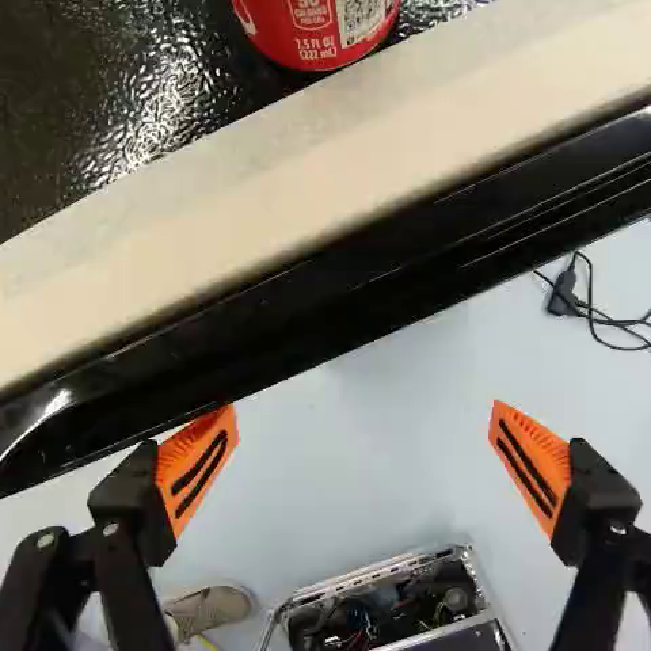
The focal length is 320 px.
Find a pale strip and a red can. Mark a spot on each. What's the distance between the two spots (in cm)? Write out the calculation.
Pale strip: pixel (251, 224), depth ≈ 11.6 cm
Red can: pixel (320, 30), depth ≈ 9.6 cm
Offset across the image ≈ 5.9 cm
Depth offset = 11.6 − 9.6 = 2.0 cm
Total distance = √(offset across the image² + depth offset²) = √(5.9² + 2.0²) = 6.2 cm
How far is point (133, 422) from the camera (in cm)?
13.5
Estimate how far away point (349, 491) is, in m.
0.912
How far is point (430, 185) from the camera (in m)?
0.113
